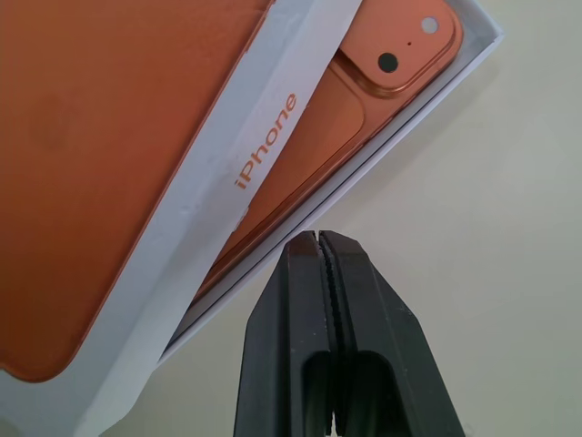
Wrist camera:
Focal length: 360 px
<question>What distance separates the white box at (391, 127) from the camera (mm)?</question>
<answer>Roughly 128 millimeters.</answer>
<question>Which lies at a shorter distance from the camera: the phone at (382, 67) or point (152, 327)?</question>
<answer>Point (152, 327) is closer to the camera.</answer>
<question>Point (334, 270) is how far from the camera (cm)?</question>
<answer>It's roughly 7.5 centimeters from the lens.</answer>
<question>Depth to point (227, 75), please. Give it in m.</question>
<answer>Estimated at 0.085 meters.</answer>
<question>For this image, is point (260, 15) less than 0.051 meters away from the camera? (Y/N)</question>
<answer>N.</answer>
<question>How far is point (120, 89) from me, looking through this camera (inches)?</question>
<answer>About 3.5 inches.</answer>
